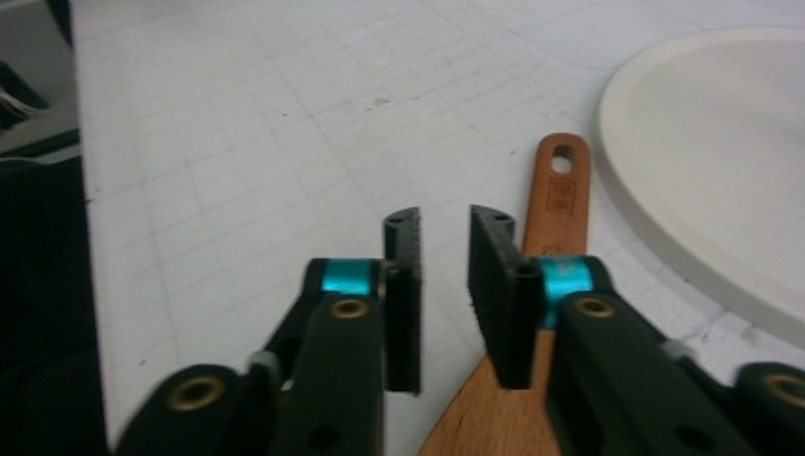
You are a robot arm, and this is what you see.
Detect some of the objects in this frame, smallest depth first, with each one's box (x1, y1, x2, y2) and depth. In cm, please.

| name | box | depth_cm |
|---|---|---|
| wooden spatula | [420, 133, 590, 456] | 12.5 |
| white plate | [598, 28, 805, 348] | 18.8 |

